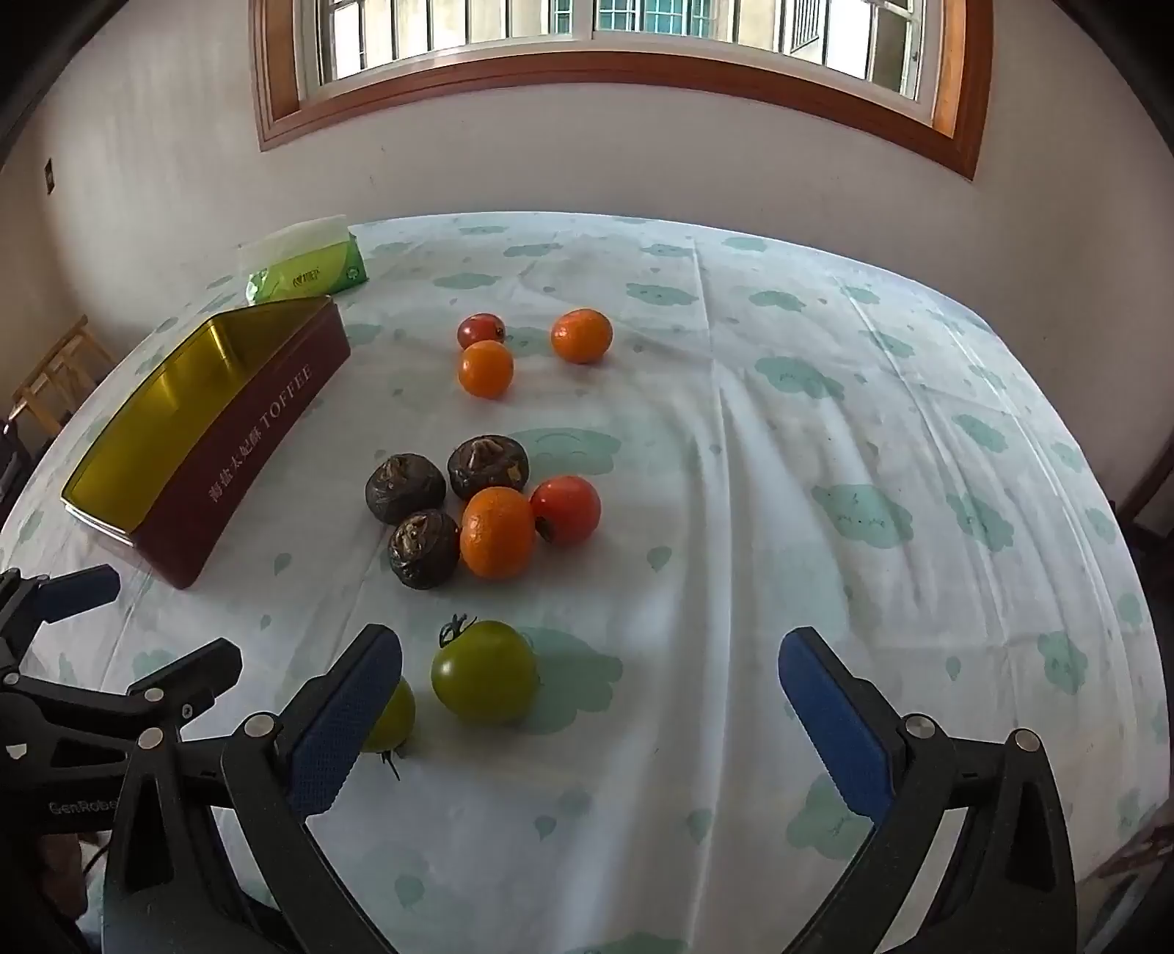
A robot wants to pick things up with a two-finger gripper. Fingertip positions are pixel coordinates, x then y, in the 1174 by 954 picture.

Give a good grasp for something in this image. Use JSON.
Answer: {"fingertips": [[442, 385], [532, 386]]}

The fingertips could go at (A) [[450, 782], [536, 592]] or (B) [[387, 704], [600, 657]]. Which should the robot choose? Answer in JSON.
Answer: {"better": "A", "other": "blocked"}

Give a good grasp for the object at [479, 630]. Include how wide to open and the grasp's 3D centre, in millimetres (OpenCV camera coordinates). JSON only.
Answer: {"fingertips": [[417, 621], [574, 735]], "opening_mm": 77, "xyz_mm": [-37, 67, 157]}

